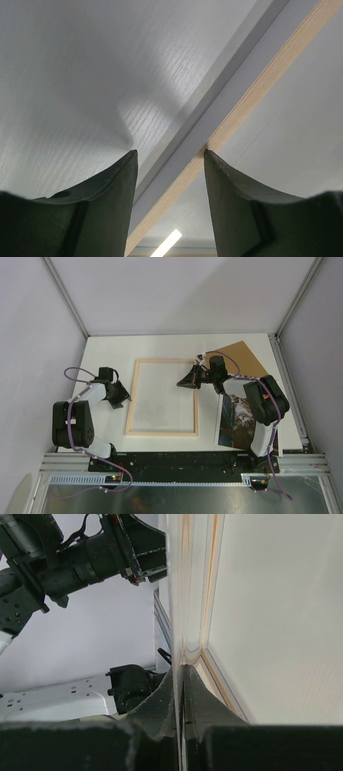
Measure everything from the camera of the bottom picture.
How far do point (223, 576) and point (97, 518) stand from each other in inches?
16.15

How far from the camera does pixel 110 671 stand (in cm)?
56.4

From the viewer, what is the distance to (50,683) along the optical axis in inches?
35.85

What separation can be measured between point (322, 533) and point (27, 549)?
0.329 meters

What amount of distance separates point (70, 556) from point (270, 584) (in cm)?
26.0

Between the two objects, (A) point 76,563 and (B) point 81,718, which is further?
(B) point 81,718

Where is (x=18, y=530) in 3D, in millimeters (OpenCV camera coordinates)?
(-181, -133, 345)

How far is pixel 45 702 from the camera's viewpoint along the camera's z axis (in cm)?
51.2

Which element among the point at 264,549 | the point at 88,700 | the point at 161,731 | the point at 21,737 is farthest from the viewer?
the point at 88,700

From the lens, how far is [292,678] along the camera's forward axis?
0.807 ft

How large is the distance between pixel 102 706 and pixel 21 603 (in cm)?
22.4

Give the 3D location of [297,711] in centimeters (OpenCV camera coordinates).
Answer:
(10.9, 5.9, 24.5)

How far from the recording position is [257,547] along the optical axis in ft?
0.876

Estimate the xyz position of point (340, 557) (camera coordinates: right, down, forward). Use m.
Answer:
(0.107, -0.054, 0.176)

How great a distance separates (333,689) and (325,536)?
0.106 m

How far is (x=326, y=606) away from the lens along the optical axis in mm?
194

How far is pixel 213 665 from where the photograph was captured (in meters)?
0.425

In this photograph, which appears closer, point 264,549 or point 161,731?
point 161,731

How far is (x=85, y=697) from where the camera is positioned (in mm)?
519

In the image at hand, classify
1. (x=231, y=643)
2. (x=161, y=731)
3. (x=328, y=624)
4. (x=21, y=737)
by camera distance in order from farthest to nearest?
(x=231, y=643) → (x=328, y=624) → (x=161, y=731) → (x=21, y=737)

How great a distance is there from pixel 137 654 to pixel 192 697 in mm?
845

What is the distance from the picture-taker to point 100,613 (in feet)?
2.625

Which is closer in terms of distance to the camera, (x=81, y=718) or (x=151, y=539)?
(x=151, y=539)
